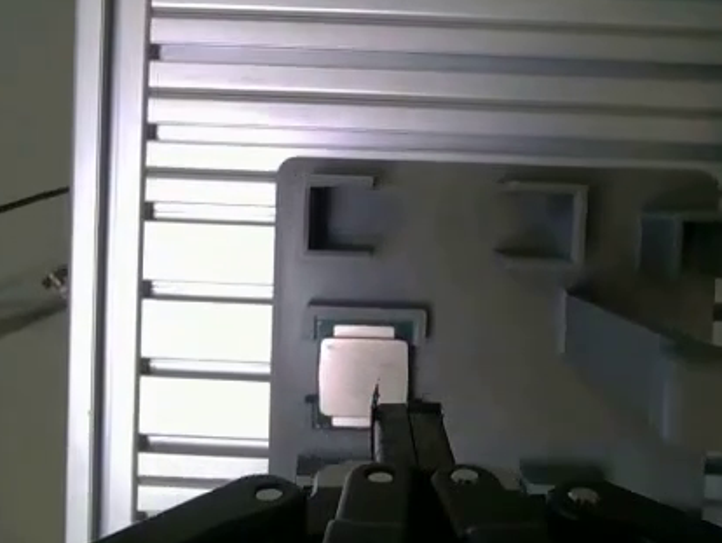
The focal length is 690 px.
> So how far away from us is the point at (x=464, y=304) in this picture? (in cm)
34.2 cm.
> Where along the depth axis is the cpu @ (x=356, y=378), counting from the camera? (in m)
0.331 m.
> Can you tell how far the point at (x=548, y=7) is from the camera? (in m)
0.332 m.
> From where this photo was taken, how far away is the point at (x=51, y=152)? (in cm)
117.0 cm.
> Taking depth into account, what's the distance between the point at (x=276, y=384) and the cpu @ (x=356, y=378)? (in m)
0.044 m.
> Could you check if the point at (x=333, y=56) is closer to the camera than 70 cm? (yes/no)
Yes.
